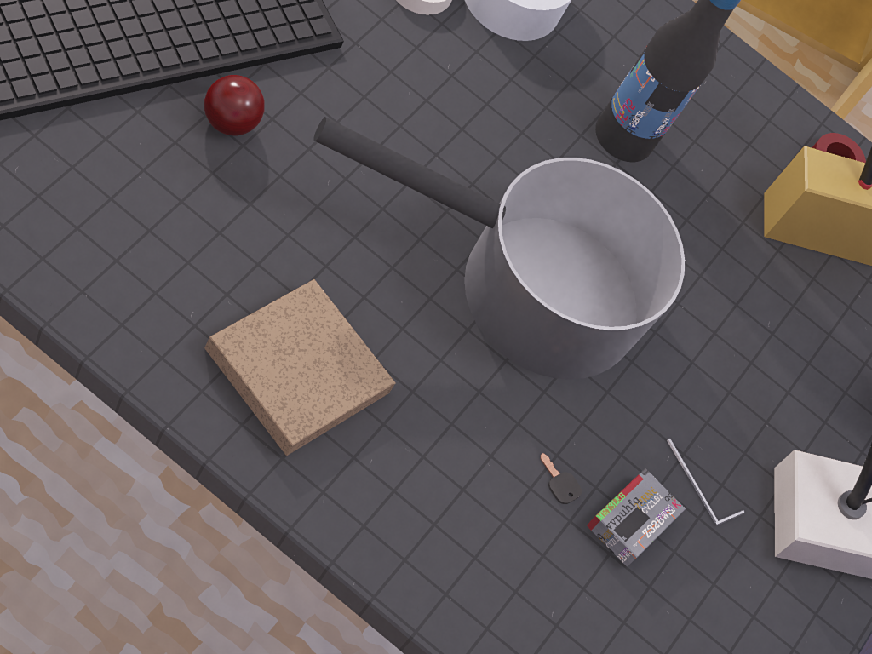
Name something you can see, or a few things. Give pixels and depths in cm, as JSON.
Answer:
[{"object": "hex key", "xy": [699, 491], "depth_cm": 160.8}]

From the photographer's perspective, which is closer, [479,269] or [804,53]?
[479,269]

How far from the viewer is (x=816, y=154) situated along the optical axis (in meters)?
1.728

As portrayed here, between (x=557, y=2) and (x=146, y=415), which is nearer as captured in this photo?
(x=146, y=415)

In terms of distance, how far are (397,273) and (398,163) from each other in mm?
122

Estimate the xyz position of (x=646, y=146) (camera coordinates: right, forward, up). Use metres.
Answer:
(0.197, 1.749, 0.168)

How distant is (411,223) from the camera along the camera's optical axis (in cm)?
165.4

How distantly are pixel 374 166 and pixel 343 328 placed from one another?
136 mm

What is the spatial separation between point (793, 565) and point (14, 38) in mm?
803

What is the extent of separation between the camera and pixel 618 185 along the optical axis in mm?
1643

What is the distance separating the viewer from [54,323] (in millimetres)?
1497

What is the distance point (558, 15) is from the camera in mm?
1787

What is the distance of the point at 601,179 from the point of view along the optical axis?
1644 millimetres

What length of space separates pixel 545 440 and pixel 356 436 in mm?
167

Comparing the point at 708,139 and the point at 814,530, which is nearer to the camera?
the point at 814,530

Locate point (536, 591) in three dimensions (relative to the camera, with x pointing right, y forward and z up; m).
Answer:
(0.081, 1.516, -0.214)

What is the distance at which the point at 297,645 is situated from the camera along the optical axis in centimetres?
224.0

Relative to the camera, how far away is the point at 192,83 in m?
1.652
